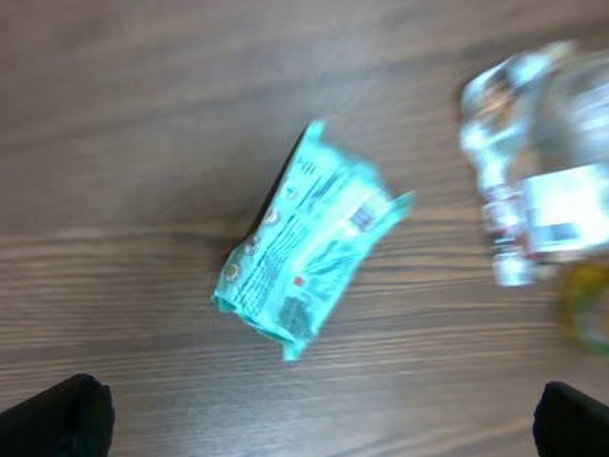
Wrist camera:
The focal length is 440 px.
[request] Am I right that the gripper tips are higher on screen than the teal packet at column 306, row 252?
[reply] No.
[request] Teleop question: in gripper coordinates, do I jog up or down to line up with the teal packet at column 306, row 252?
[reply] It's down in the gripper's frame.
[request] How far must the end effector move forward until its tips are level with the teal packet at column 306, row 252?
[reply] I'd say 16.4 centimeters.
